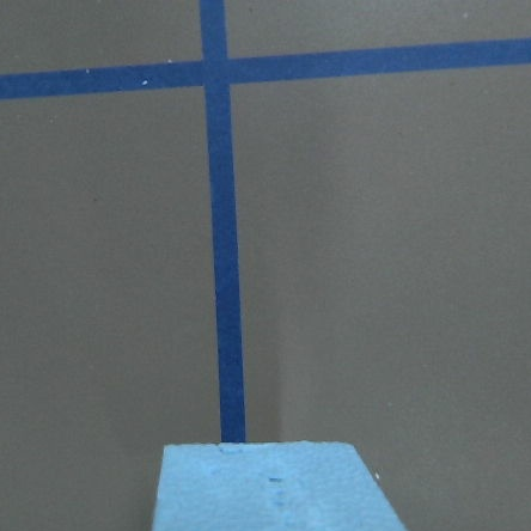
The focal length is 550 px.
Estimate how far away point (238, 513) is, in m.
0.141
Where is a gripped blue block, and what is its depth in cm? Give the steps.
Pixel: (269, 507)
Edges: (156, 508), (391, 508)
Size in pixels = 391 - 156 = 235 px
True size ~ 6.2 cm
Depth = focal length * true size / size in pixels = 550 * 6.2 / 235 = 14.5 cm
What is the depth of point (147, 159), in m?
0.221
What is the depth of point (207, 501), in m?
0.145
